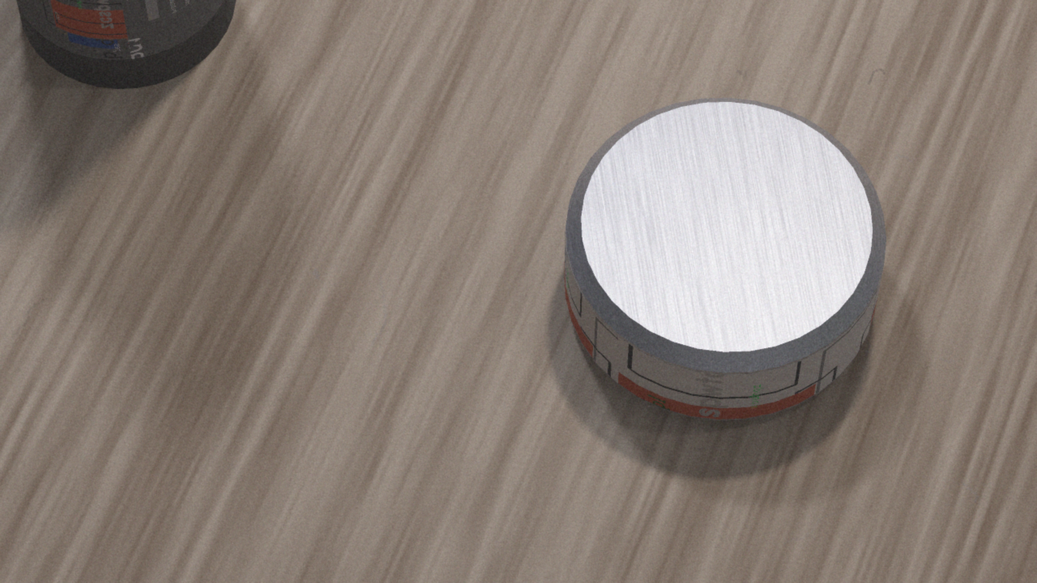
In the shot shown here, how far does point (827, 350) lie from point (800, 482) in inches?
1.48

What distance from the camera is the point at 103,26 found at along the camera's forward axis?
2.904 ft

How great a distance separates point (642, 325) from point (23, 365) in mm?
170

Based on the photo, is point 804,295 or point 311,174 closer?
point 804,295

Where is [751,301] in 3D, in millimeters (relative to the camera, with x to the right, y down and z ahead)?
(61, 3, 838)

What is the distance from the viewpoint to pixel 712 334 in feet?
2.734

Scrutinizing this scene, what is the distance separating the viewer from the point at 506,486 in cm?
85.0

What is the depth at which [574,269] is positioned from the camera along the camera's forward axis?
847 mm

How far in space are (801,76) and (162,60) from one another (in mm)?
181

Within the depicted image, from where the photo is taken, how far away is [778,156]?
0.860 meters

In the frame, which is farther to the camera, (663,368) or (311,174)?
(311,174)

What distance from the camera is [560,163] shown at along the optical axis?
0.900 metres

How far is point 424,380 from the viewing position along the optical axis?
866 mm

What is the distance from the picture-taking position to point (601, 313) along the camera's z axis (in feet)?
2.756

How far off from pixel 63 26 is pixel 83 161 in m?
0.039

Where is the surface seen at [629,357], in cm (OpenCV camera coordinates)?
(2.9, 1.7, 84.3)

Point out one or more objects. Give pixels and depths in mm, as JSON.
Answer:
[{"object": "can", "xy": [723, 258], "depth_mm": 844}]
